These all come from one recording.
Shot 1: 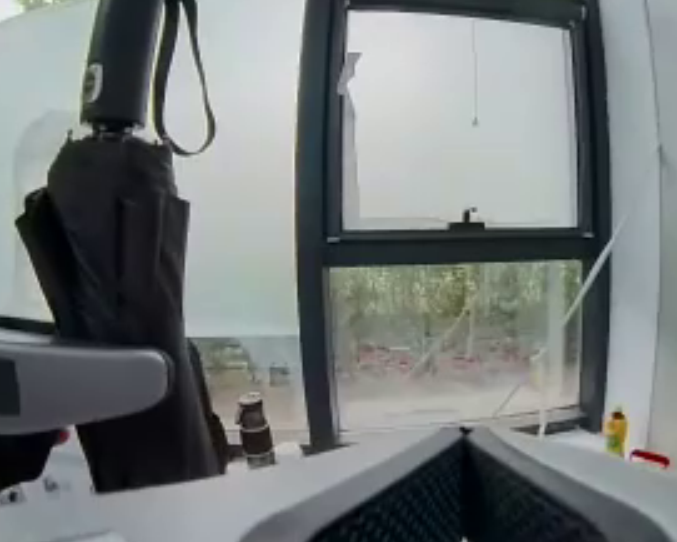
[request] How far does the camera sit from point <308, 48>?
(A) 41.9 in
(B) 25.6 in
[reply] (A)
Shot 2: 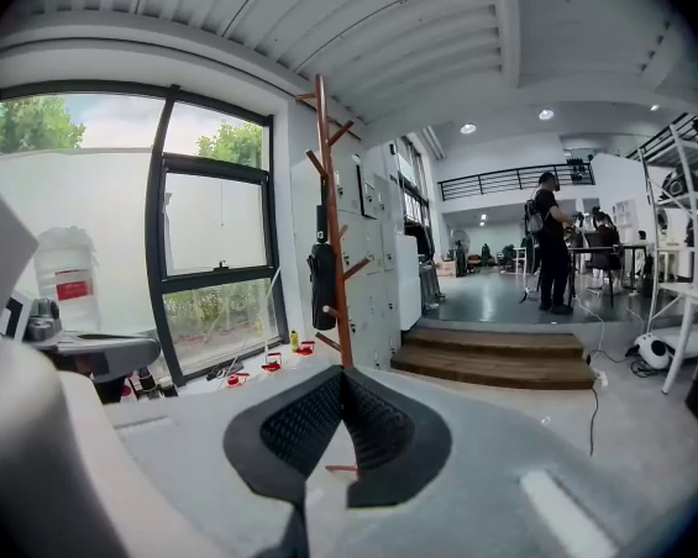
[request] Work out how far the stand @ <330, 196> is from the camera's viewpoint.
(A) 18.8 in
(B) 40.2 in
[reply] (A)
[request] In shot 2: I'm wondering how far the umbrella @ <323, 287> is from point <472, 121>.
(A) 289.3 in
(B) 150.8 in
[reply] (A)
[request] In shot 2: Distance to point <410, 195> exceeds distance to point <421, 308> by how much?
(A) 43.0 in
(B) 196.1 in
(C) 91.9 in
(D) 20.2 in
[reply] (C)
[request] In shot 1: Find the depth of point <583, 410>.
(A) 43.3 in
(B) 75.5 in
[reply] (A)
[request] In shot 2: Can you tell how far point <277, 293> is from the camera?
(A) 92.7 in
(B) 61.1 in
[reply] (B)
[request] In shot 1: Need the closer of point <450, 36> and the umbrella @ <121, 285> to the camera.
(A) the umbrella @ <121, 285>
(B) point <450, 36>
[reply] (A)
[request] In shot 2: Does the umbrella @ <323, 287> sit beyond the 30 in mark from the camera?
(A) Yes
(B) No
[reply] (B)
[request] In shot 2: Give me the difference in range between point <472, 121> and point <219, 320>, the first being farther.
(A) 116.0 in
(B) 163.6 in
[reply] (A)
